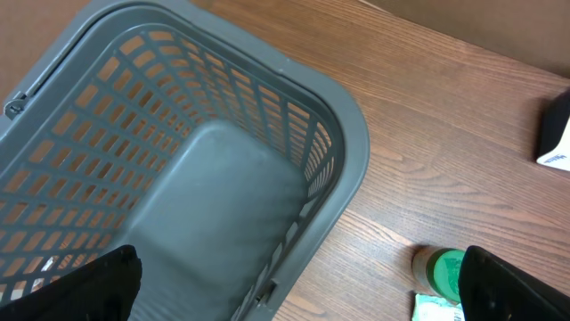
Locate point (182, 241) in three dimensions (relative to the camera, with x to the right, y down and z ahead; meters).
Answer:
(-0.170, 0.131, 0.473)

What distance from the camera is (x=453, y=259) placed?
0.376 m

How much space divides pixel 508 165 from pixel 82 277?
1.924 feet

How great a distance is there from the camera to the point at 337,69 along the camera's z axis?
21.54 inches

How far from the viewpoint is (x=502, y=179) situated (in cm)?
47.4

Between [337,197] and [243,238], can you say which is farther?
[243,238]

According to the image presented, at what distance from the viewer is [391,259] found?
461mm

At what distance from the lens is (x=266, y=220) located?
1.540 ft

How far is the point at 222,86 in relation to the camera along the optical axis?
0.364 m

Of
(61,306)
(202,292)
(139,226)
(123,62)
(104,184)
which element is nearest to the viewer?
(61,306)

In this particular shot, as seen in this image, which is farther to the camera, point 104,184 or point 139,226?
point 139,226

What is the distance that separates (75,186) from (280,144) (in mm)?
278

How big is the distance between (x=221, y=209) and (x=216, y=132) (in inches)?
5.30

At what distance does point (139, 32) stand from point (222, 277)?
0.357 metres

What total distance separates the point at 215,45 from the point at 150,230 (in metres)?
0.346

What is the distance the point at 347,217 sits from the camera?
483 millimetres

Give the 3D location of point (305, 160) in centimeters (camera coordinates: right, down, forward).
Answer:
(2.8, 0.0, 40.9)

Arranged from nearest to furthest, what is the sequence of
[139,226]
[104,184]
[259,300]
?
1. [259,300]
2. [104,184]
3. [139,226]

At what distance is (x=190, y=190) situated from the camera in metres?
0.492

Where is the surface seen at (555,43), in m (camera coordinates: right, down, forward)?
(0.439, -0.192, 0.468)

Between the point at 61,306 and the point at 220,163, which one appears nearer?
the point at 61,306

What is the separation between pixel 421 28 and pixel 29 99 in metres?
0.605

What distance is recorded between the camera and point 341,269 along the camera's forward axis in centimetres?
46.5
